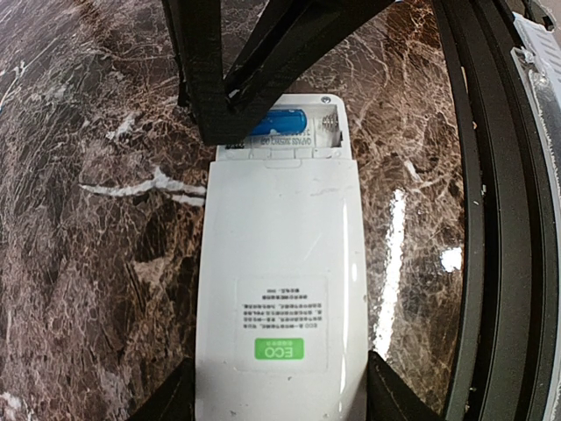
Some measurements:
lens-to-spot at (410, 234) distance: 111mm
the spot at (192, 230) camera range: 118mm
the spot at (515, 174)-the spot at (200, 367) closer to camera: the spot at (200, 367)
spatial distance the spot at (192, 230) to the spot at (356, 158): 75mm
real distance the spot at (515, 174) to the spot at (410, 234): 72mm
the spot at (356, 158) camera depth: 124mm
